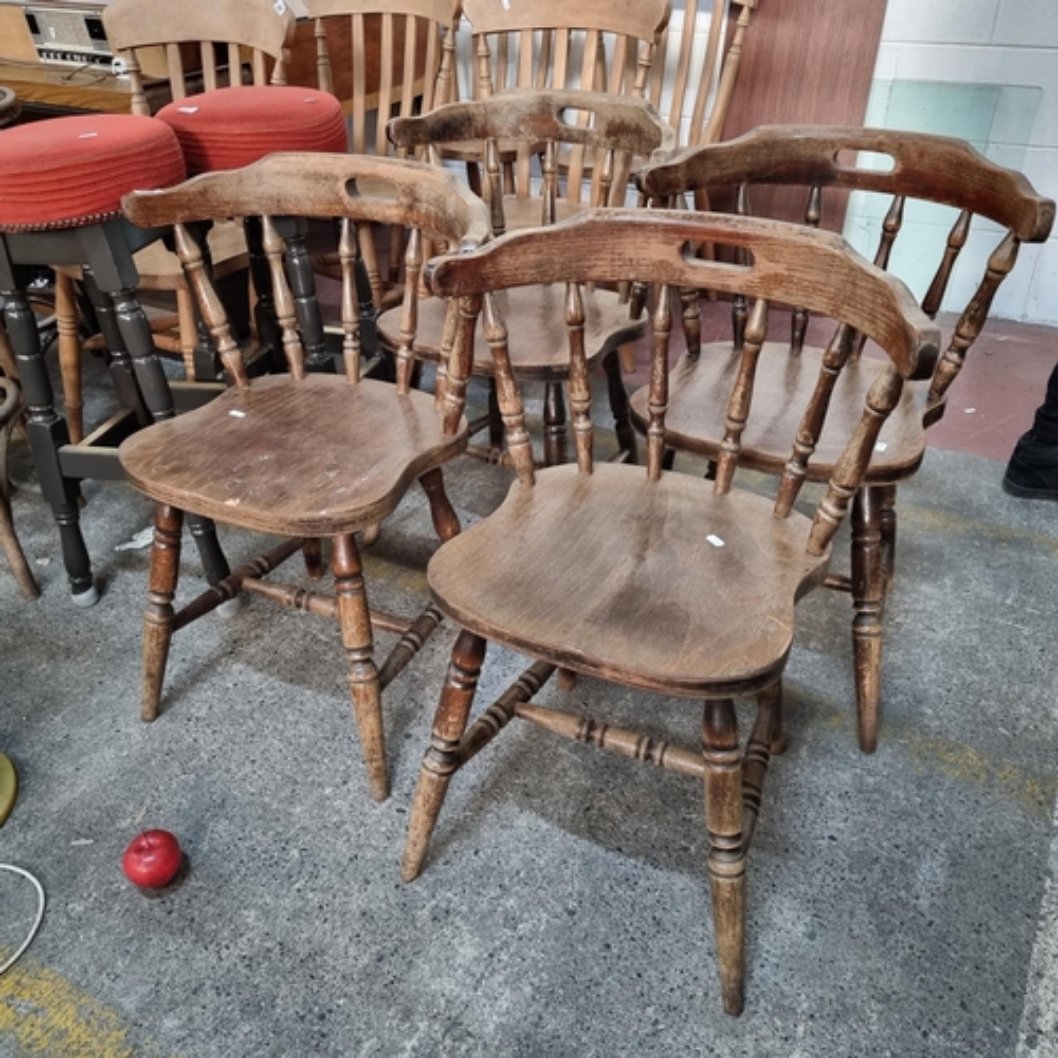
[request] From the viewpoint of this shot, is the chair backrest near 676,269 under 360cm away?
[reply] Yes.
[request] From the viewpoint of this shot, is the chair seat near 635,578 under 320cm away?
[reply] Yes.
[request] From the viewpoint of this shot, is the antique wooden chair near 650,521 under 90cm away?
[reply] No.
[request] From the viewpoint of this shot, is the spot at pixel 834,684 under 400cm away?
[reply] Yes.
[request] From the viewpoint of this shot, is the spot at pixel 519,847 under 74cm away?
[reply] No.
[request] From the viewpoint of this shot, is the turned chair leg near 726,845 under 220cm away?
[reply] Yes.
